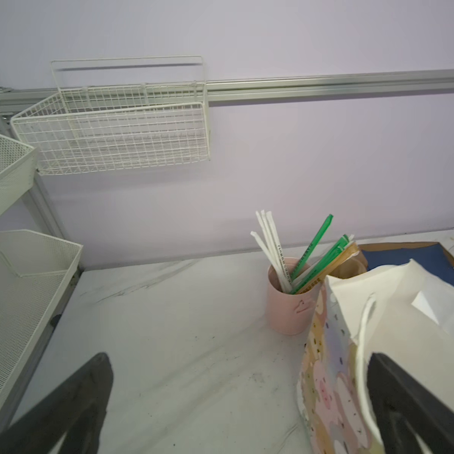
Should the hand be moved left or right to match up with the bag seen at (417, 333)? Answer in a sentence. That's right.
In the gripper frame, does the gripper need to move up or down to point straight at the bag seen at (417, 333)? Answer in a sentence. For pointing at the bag seen at (417, 333), the required vertical shift in the tool frame is down.
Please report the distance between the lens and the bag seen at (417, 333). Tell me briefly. Approximately 12 inches.
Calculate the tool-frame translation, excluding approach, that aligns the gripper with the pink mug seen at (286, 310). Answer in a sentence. To center the pink mug seen at (286, 310) on the tool axis, the gripper moves 3 inches to the right and 10 inches down.
